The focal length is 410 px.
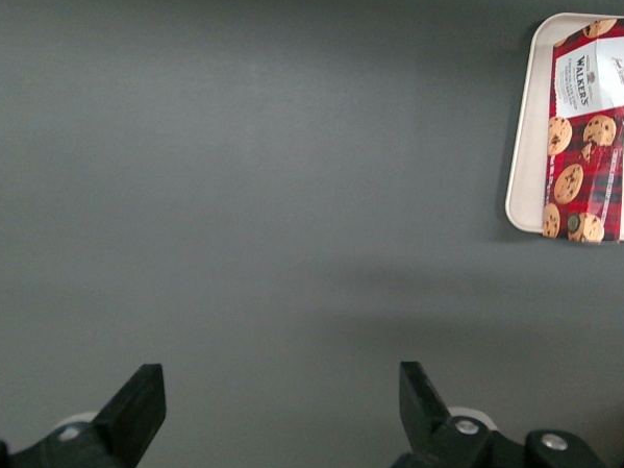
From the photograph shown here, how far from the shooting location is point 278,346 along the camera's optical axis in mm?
584

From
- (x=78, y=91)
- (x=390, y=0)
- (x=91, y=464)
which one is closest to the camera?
(x=91, y=464)

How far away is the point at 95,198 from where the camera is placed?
56.6cm

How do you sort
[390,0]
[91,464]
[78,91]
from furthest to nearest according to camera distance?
1. [78,91]
2. [390,0]
3. [91,464]

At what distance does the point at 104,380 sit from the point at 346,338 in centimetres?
37.4

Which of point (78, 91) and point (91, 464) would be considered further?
point (78, 91)

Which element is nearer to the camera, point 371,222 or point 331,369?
point 371,222

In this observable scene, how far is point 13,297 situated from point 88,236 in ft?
0.52

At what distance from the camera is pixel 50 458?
0.307 ft

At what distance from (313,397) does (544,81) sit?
0.53 m

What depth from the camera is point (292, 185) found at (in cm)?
54.7

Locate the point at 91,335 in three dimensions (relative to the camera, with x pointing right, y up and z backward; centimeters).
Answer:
(-33.1, -15.2, -59.9)

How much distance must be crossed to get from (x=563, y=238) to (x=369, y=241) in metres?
0.24

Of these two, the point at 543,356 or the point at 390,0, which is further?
the point at 543,356

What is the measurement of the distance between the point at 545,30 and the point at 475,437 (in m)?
0.56

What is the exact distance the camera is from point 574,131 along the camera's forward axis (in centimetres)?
47.8

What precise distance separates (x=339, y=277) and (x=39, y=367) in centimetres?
48.1

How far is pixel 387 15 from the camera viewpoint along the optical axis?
50.9 centimetres

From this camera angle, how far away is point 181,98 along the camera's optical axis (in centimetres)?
53.8

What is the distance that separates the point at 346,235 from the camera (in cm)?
55.3

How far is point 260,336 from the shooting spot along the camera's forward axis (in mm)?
583

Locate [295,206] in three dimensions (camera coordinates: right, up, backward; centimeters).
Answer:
(-2.3, 3.7, -55.1)

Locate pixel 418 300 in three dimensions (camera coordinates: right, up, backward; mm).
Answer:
(147, -93, -561)
